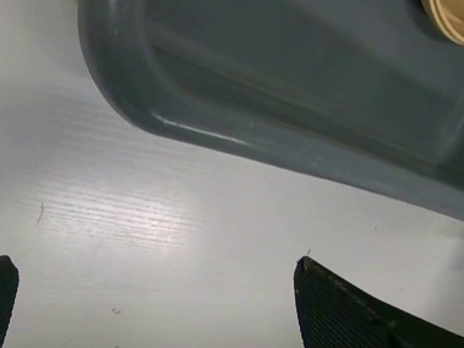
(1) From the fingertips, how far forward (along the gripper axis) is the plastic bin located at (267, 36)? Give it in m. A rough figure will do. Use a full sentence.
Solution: Projected onto the approach axis, the distance from the fingertips to the plastic bin located at (267, 36) comes to 0.23 m.
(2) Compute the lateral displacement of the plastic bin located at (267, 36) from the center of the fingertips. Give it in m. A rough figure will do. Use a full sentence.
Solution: Compared with the fingertips, the plastic bin located at (267, 36) sits off to the side by 0.07 m right.
